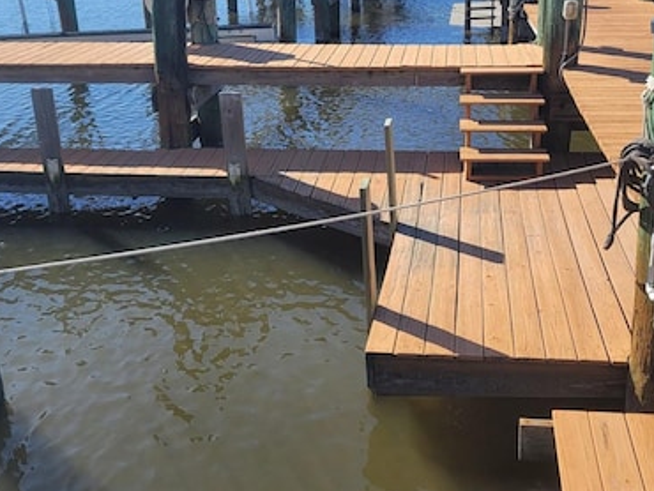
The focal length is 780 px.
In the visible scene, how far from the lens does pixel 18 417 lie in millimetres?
6151

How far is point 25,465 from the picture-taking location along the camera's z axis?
5715 millimetres

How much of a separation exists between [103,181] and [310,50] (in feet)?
10.4

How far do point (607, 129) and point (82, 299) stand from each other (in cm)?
514

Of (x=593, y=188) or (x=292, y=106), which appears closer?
(x=593, y=188)

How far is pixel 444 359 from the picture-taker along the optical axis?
4.88 m

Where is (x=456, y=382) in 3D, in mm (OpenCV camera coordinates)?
(818, 854, 4938)

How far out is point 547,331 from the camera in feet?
16.4

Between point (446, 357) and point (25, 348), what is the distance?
159 inches

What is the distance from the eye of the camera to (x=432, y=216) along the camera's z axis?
7088 millimetres

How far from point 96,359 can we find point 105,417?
2.79 feet

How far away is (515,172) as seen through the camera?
26.1ft

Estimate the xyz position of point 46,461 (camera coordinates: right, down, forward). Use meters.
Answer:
(-1.95, 1.50, 5.73)

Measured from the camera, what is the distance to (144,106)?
14817mm

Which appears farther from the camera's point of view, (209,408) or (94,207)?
(94,207)

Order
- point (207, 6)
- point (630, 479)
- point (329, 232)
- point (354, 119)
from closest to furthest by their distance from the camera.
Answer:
point (630, 479), point (329, 232), point (207, 6), point (354, 119)

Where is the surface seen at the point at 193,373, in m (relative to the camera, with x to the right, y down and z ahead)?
(-1.10, 1.05, 6.65)

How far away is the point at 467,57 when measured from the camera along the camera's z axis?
8.88m

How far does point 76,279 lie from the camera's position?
818 centimetres

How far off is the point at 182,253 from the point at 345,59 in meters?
3.03

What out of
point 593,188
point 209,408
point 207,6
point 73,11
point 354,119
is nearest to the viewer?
point 209,408

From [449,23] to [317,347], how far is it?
18709 mm

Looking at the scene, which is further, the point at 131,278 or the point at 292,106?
the point at 292,106
